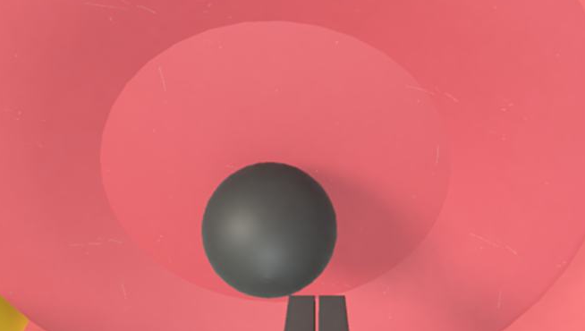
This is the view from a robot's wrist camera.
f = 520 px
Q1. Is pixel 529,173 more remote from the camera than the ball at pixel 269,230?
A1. Yes.

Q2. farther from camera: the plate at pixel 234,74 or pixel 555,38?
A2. The plate at pixel 234,74 is the farther one.

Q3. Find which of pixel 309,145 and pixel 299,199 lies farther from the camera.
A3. pixel 309,145

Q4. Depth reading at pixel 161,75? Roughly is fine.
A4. Depth: 16 cm.

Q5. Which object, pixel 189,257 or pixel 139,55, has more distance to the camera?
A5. Pixel 189,257.

